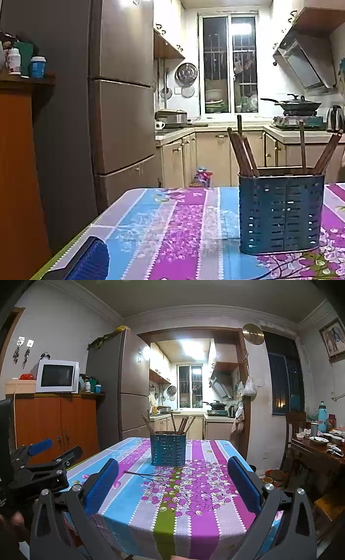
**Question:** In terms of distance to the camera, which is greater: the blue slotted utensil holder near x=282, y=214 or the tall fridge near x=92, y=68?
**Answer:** The tall fridge.

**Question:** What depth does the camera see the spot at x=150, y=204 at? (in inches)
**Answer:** About 31.7 inches.

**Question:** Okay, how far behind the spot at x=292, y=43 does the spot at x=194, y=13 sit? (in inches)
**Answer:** About 50.8 inches.

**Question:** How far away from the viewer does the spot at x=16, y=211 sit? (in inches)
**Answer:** About 36.7 inches.

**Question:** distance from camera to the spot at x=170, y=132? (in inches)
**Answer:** About 110.7 inches.

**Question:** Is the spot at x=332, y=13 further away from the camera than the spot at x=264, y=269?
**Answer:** Yes.

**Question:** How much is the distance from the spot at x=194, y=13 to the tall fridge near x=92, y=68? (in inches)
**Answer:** About 121.0 inches.

